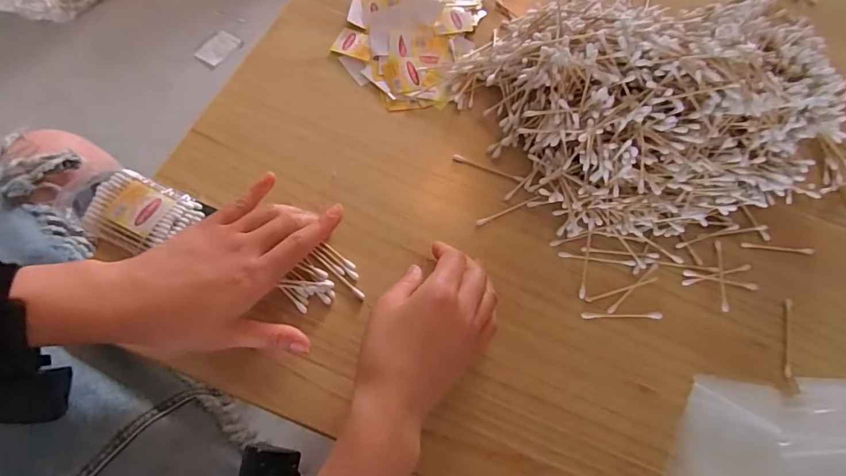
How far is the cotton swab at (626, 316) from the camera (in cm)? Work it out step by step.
Opposite edges: (580, 315), (663, 315)
Actual size ≈ 7.0 cm
Size in pixels = 663 - 580 = 83 px
Focal length ≈ 450 px
Distance from the camera = focal length × actual size / size in pixels = 450 × 7.0 / 83 = 38.0 cm
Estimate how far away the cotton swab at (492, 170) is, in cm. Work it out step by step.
Opposite edges: (452, 156), (522, 180)
Actual size ≈ 7.1 cm
Size in pixels = √((522 - 452)² + (180 - 156)²) = 74 px
Distance from the camera = focal length × actual size / size in pixels = 450 × 7.1 / 74 = 43.2 cm
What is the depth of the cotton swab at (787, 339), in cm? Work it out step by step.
Opposite edges: (787, 298), (787, 379)
Actual size ≈ 7.0 cm
Size in pixels = 379 - 298 = 81 px
Distance from the camera = focal length × actual size / size in pixels = 450 × 7.0 / 81 = 38.9 cm
